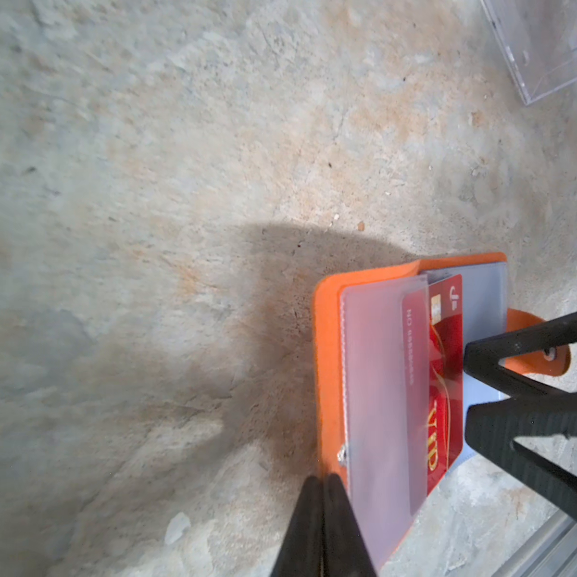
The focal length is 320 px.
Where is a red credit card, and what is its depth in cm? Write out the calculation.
Position in the image: (444, 413)
Opposite edges: (444, 474), (446, 279)
Apparent size = √((446 − 444)² + (474 − 279)²) = 195 px
Physical size ≈ 8.4 cm
Distance from the camera = focal length × physical size ÷ apparent size = 320 × 8.4 ÷ 195 = 13.8 cm
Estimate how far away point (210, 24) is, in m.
0.095
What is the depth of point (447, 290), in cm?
14.1
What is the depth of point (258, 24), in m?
0.102
